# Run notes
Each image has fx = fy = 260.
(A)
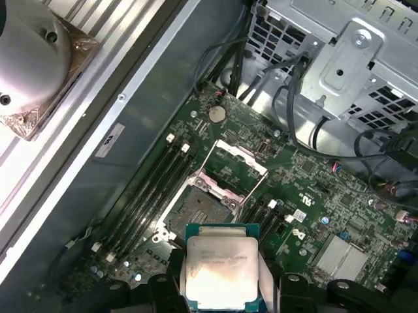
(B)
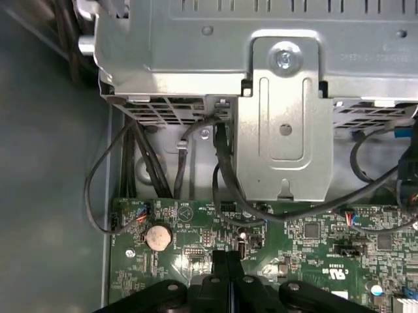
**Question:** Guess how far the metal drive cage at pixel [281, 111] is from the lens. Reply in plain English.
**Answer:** The distance from the camera to the metal drive cage at pixel [281, 111] is 13.0 cm.

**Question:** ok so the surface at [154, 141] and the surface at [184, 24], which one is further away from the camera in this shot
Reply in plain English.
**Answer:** Of the surface at [154, 141] and the surface at [184, 24], the one sitting further away is the surface at [154, 141].

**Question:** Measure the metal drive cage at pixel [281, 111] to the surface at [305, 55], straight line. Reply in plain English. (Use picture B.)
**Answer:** The Euclidean distance from the metal drive cage at pixel [281, 111] to the surface at [305, 55] measures 3.2 cm.

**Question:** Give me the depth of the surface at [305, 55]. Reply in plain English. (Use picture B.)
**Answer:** The estimated depth of the surface at [305, 55] from the camera is 13.2 cm.

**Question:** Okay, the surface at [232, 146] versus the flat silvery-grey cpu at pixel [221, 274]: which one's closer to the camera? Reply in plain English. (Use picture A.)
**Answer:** Of the surface at [232, 146] and the flat silvery-grey cpu at pixel [221, 274], nearest the camera position is the flat silvery-grey cpu at pixel [221, 274].

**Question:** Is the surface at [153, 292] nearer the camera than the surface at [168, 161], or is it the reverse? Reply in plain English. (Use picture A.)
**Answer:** The surface at [153, 292] and the surface at [168, 161] differ in depth, and the closer of them is the surface at [153, 292].

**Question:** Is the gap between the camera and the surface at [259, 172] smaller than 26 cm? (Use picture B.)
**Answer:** yep

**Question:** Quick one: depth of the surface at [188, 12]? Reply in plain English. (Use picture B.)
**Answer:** The depth of the surface at [188, 12] is 13.4 cm.

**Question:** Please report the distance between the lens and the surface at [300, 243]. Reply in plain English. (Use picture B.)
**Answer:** The picture puts the surface at [300, 243] at a depth of 20.7 cm.

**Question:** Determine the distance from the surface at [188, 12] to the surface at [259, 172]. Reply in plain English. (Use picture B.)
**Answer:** The surface at [188, 12] and the surface at [259, 172] sit about 9.1 cm from each other.

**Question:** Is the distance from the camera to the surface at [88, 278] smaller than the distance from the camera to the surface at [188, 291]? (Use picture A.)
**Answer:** nope

